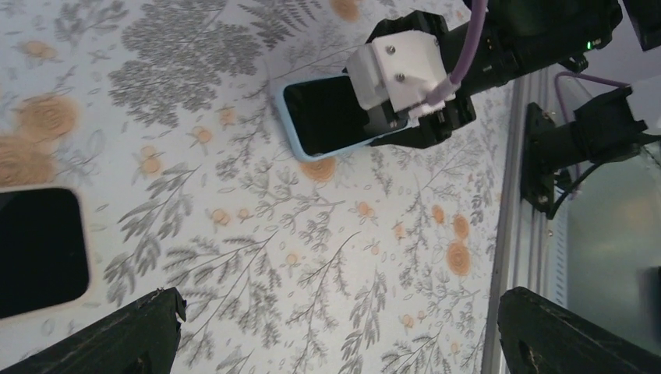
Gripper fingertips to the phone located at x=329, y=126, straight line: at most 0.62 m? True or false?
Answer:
true
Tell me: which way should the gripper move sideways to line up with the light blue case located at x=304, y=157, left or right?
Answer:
left
